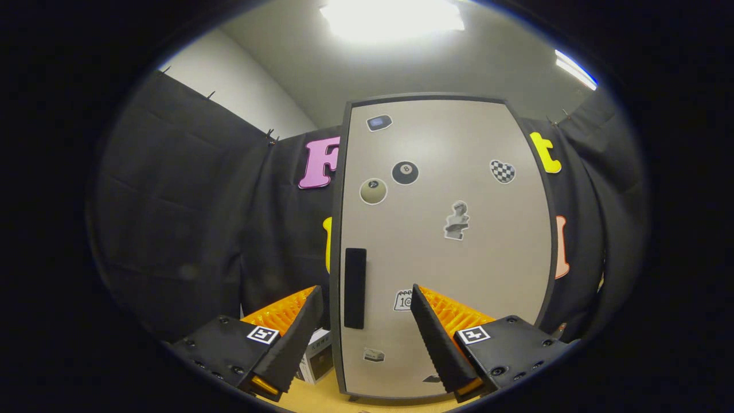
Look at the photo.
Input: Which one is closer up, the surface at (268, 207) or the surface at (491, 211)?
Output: the surface at (491, 211)
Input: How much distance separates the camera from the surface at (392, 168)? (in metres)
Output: 0.301m
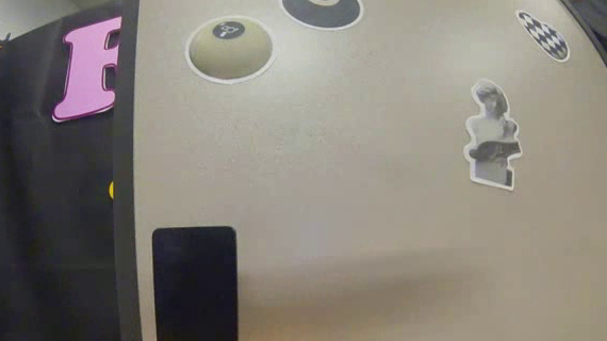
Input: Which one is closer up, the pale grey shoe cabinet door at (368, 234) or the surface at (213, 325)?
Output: the surface at (213, 325)
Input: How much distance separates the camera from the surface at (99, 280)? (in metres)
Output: 0.518m
